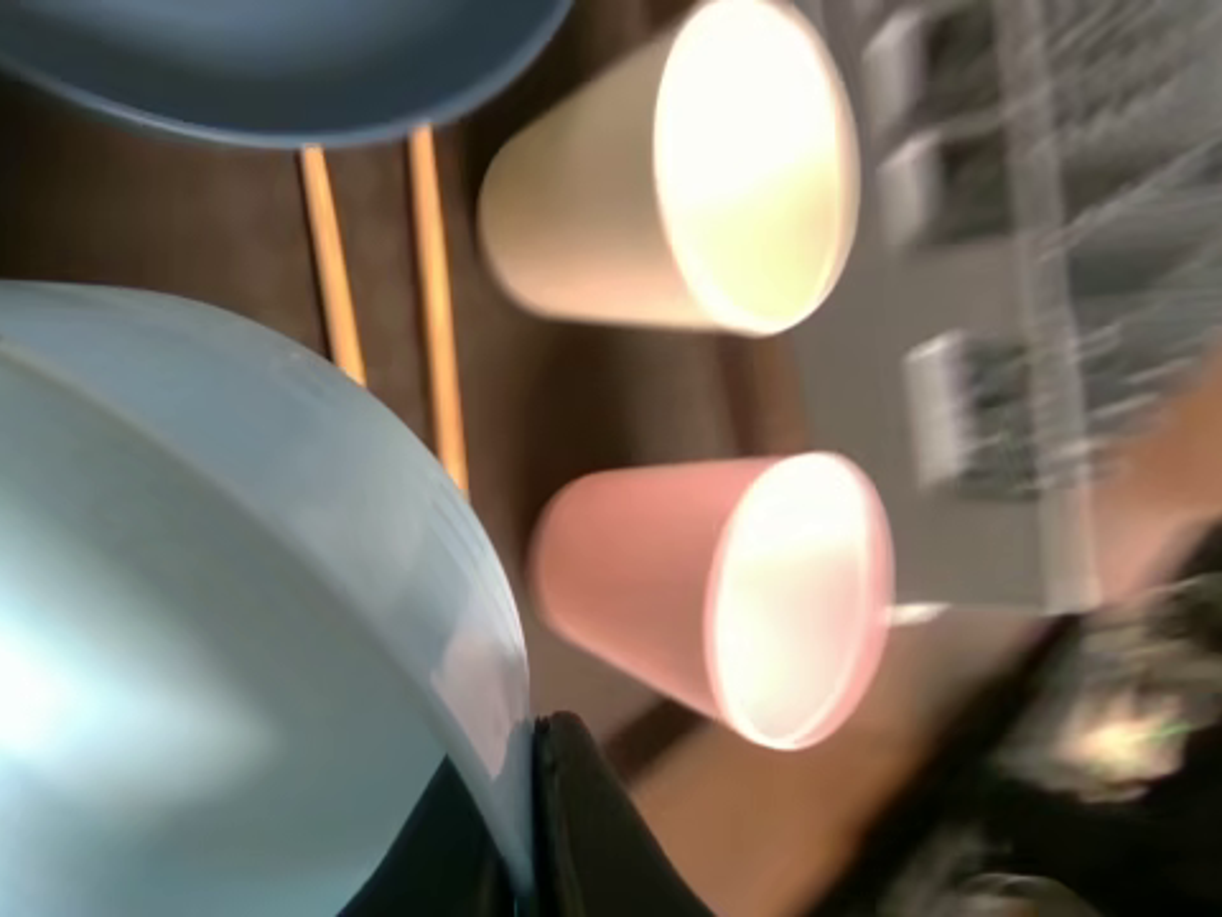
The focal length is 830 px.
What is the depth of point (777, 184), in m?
0.217
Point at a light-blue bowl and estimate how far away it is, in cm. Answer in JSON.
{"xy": [230, 72], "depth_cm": 18.9}
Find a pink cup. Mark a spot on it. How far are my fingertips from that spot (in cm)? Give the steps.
Where the fingertips would meet: at (507, 753), depth ~ 9.5 cm
Pink cup: at (709, 561), depth ~ 19.7 cm
Forward = object depth - fingertip depth = 19.7 - 9.5 = 10.2 cm
Right of the fingertips ~ 4.7 cm
Down from the fingertips ~ -0.9 cm
Straight-line distance = sqrt(forward**2 + right**2 + down**2) = sqrt(10.2**2 + 4.7**2 + (-0.9)**2) = 11.3 cm
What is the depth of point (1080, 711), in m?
0.501
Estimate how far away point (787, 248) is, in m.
0.213
